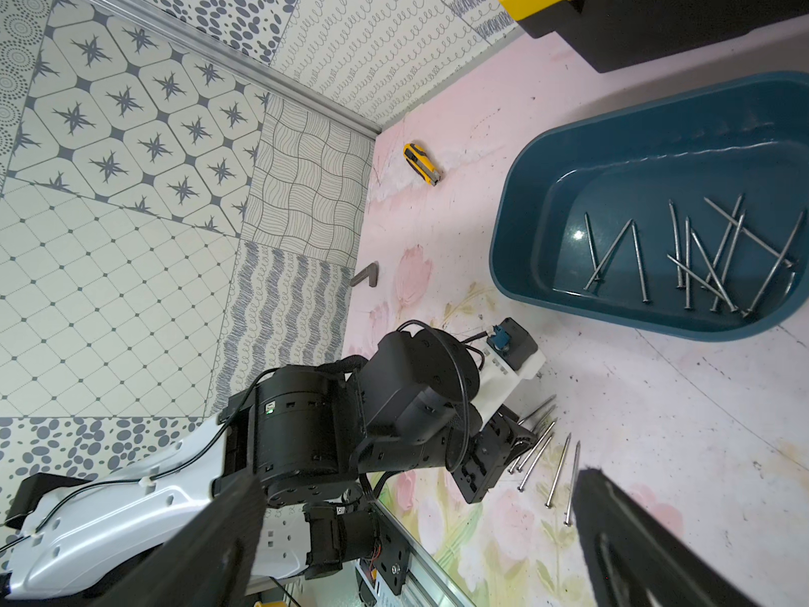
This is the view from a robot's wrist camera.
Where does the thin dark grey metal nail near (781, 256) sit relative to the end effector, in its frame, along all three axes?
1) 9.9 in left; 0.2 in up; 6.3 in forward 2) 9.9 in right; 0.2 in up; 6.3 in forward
2

